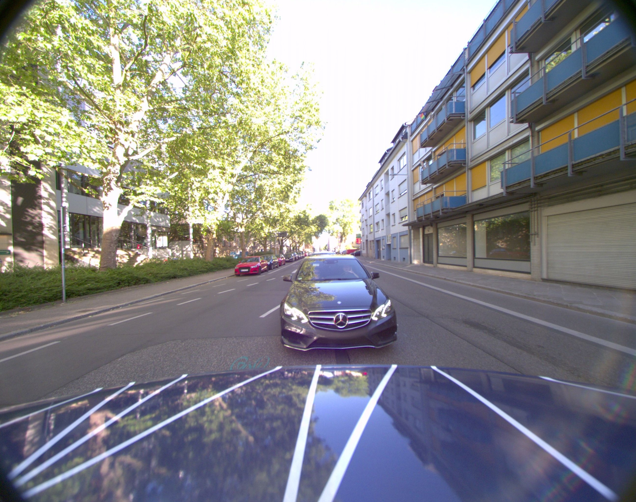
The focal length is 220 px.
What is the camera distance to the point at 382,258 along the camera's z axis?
3206 centimetres

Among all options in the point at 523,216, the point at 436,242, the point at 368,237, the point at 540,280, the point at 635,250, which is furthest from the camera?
the point at 368,237

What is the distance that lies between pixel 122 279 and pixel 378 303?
38.1ft

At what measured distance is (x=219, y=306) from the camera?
7.35 meters

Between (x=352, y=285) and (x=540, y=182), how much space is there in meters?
7.81

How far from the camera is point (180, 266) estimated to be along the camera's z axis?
15.3 m

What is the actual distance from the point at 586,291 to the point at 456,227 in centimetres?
860

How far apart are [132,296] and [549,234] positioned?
55.1 feet

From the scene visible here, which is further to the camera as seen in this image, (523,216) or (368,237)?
(368,237)

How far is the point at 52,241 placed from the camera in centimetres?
1393

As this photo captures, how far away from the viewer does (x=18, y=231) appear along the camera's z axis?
1236cm

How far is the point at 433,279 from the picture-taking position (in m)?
12.7

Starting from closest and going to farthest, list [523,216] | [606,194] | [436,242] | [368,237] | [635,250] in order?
[635,250] → [606,194] → [523,216] → [436,242] → [368,237]

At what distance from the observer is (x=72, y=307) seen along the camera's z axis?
7501 mm

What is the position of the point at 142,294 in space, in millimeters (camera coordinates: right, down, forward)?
(-7699, 1778, 9748)

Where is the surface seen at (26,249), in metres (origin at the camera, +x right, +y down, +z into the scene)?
(-16.63, -0.24, 12.70)

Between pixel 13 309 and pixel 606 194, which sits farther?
pixel 606 194

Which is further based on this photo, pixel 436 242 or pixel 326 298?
pixel 436 242

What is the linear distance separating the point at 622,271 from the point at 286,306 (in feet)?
32.3

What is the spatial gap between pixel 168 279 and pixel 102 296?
404 cm

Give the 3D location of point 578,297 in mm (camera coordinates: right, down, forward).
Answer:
(7820, 1327, 6736)

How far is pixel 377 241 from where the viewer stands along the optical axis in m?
36.0

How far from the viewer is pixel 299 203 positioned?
33.2 m
